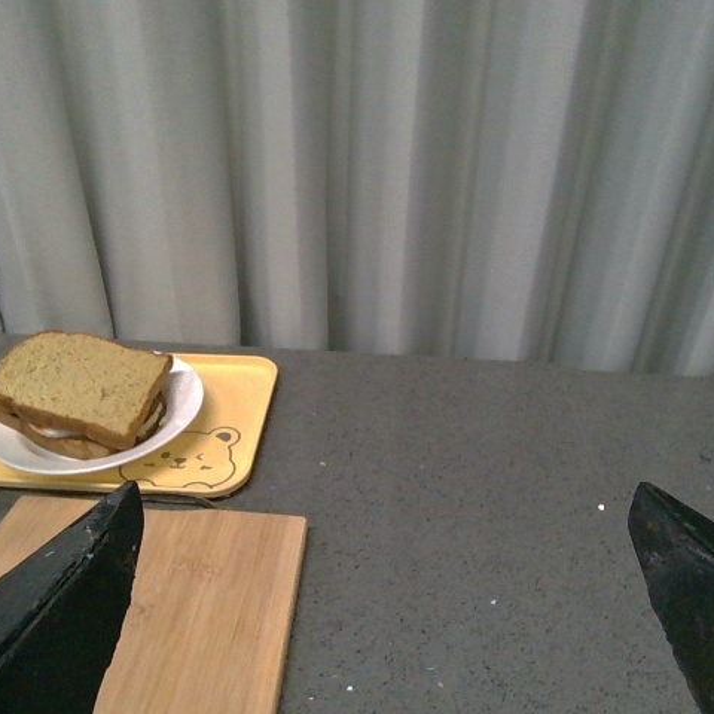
For a grab at the centre of this view, which way would the grab be too far relative to the yellow bear-printed tray @ <207, 461>, right or left? Right.
For a narrow frame that holds only half the photo, right or left, which half should go in so the part of the yellow bear-printed tray @ <207, 461> is excluded? Right.
